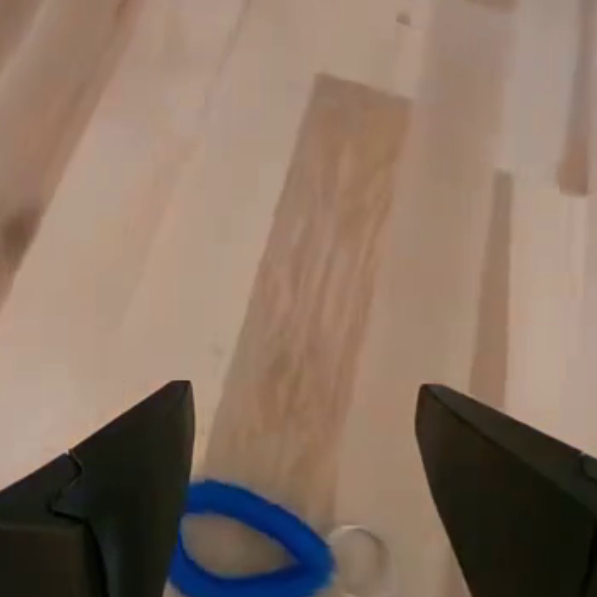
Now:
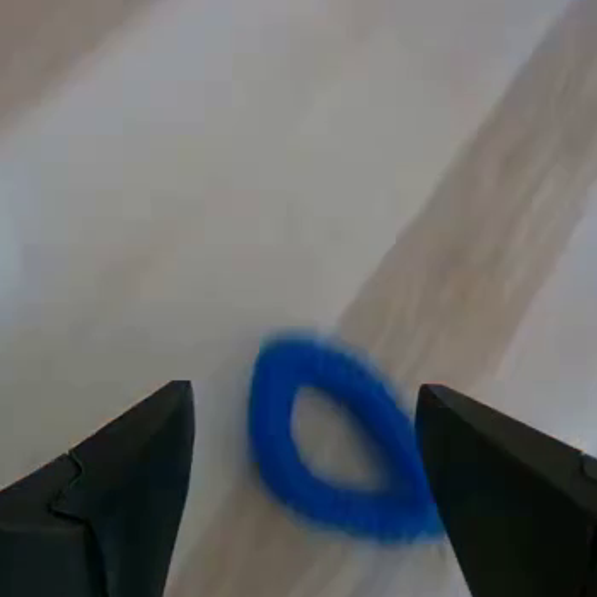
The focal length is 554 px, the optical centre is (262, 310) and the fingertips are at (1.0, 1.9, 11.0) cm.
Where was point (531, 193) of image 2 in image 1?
[324, 286]
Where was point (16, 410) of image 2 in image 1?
out of view
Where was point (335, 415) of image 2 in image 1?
[225, 527]
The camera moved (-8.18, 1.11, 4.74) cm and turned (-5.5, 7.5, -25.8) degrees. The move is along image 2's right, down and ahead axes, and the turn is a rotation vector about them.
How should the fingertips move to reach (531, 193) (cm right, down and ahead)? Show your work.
Same point in image 1: (324, 286)
Lens distortion: small
With the camera's turn undone = (324, 286) rotated by (5.5, -7.5, 25.8) degrees = (270, 248)
Shift in x = 270 - 531 = -261 px
Pixels from centre = 270 - 262 = 8 px
Depth = (focal length · move right - pixels from centre · move ahead) / shift = (554 · (-8.18) - 8 · 4.74) / (-261) = (-4531.72 - 37.92) / (-261) = -4569.64 / (-261) = 17.5 cm
Right of the camera = (x - centre x) · depth / focal length = (531 - 262) · 17.5 / 554 = 8.5 cm
Down from the camera = (y - centre y) · depth / focal length = (193 - 310) · 17.5 / 554 = -3.7 cm
Offset = (right, down, depth) - fingertips = (8.5, -3.7, 17.5) - (1.0, 1.9, 11.0) = (7.5, -5.6, 6.5) cm
Would the fingertips close on that exact spot? no
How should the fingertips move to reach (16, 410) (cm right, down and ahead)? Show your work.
Same point in image 1: out of view, so can't triangulate
Depth ≈ 11.4 cm
Right of the camera = (x - centre x) · depth / focal length = (16 - 262) · 11.4 / 554 = -5.1 cm
Down from the camera = (y - centre y) · depth / focal length = (410 - 310) · 11.4 / 554 = 2.1 cm
Offset = (right, down, depth) - fingertips = (-5.1, 2.1, 11.4) - (1.0, 1.9, 11.0) = (-6.1, 0.2, 0.4) cm
Would the fingertips close on that exact spot? no
